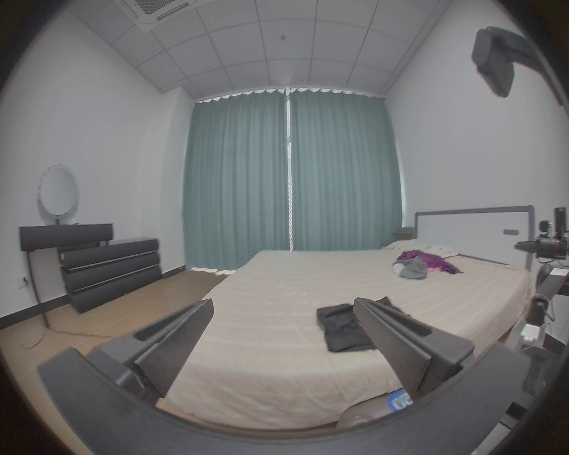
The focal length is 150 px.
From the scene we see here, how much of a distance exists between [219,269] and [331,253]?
1.595 metres

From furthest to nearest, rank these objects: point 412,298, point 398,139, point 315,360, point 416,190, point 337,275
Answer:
point 398,139 → point 416,190 → point 337,275 → point 412,298 → point 315,360

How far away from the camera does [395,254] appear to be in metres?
1.327

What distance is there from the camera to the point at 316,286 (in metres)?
0.744

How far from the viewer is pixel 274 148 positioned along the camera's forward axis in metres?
1.988

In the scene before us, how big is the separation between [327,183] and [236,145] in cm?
140.0

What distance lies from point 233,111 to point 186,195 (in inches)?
59.97

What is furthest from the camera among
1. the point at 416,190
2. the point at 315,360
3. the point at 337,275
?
the point at 416,190

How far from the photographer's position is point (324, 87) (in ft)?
6.226

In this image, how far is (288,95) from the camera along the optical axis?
195.6cm

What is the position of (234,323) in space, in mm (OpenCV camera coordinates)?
(-160, 307, 432)

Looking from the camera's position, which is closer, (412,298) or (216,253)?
(412,298)

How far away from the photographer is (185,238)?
2.135m

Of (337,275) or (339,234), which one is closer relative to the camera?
(337,275)

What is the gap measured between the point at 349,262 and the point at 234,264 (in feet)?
5.136

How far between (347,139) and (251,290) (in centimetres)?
225.1

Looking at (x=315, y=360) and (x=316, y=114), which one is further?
(x=316, y=114)

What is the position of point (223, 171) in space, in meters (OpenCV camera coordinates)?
(-0.875, -0.807, 2.054)

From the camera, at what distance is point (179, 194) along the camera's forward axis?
2.032 m

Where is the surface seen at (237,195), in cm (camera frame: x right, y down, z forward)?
(-63.7, -44.1, 204.5)

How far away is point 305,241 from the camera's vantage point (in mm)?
2009

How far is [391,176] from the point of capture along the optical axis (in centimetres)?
191.0

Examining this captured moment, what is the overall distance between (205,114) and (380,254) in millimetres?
3241
